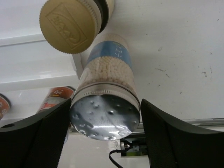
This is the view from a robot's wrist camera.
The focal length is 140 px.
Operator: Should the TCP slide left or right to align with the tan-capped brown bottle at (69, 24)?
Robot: Going by the photo, left.
